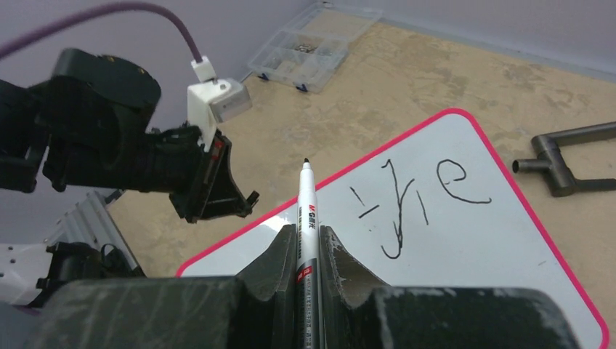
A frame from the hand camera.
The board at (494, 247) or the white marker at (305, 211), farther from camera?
The board is the more distant one.
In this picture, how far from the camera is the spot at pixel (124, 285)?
The camera is 1.3 inches from the spot at pixel (124, 285).
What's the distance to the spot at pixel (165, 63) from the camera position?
Around 26.5 inches.
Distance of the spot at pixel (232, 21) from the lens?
Roughly 28.7 inches.
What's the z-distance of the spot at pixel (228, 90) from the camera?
11.9 inches, roughly.
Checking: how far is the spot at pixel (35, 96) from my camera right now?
Close to 9.1 inches.
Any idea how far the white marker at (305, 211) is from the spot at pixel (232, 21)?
I get 28.3 inches.
